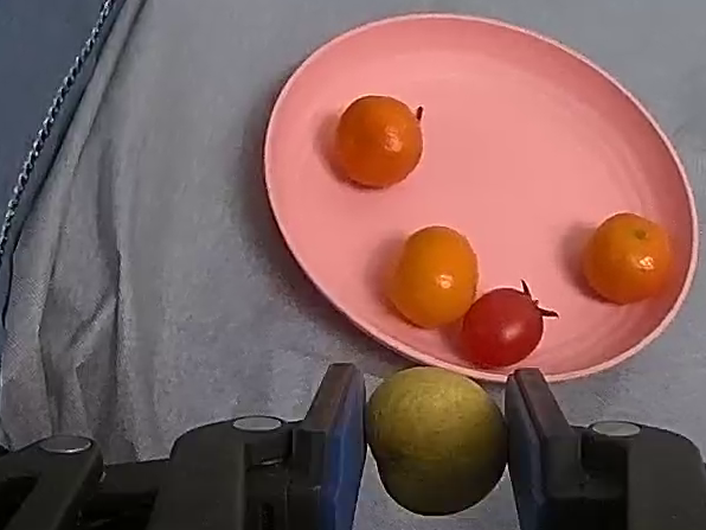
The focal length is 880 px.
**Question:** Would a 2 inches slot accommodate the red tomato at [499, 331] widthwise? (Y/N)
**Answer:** Y

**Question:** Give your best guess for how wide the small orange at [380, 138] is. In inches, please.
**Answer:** 1.5 inches, roughly.

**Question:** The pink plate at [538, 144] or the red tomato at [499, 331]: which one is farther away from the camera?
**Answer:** I'd go with the pink plate.

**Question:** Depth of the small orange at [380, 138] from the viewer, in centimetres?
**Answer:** Around 37.6 centimetres.

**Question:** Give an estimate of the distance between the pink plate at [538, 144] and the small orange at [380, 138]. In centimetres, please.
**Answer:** The distance is about 9.3 centimetres.

